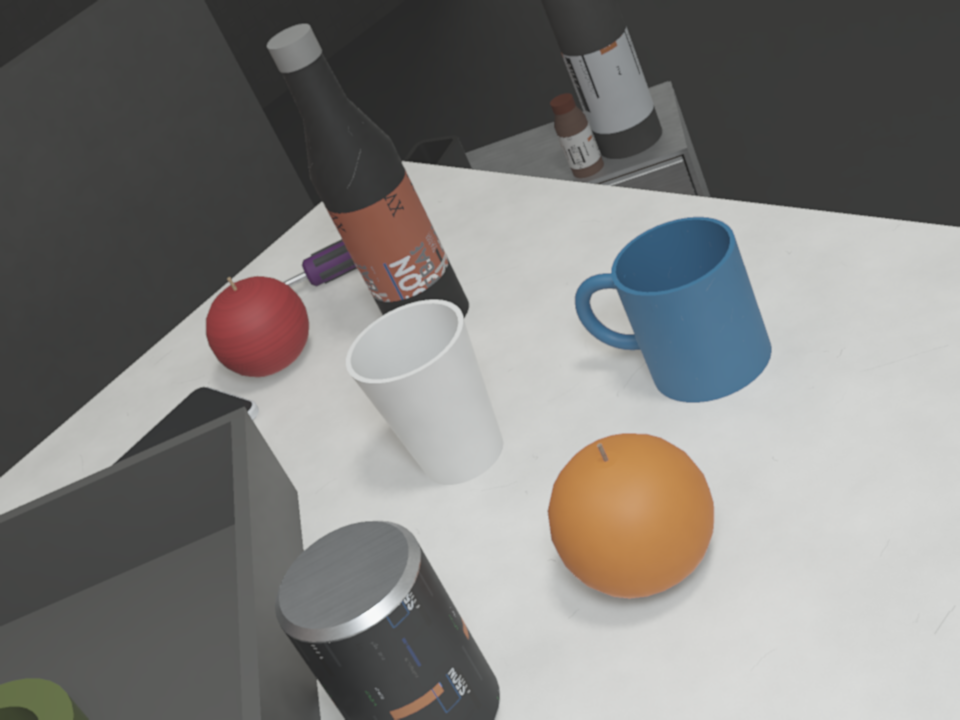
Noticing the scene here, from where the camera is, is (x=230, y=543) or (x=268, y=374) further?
(x=268, y=374)

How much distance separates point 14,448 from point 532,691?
707mm

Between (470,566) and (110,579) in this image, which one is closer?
(470,566)

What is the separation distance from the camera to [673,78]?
9.495 ft

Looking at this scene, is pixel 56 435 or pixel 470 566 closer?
pixel 470 566

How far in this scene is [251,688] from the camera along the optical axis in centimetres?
66.3

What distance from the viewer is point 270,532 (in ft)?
2.617

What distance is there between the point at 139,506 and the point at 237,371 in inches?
6.29

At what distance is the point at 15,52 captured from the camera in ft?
10.481

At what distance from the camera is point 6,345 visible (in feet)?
4.004

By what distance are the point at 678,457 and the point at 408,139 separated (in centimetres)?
254.0

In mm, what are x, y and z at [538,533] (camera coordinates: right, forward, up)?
(33, 785, -97)

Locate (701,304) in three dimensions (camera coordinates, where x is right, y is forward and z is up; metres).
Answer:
(0.123, 0.778, 0.031)

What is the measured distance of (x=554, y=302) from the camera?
37.86 inches

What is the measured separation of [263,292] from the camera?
99.5 cm

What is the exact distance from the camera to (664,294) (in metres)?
0.774

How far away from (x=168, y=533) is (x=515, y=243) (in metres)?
0.336
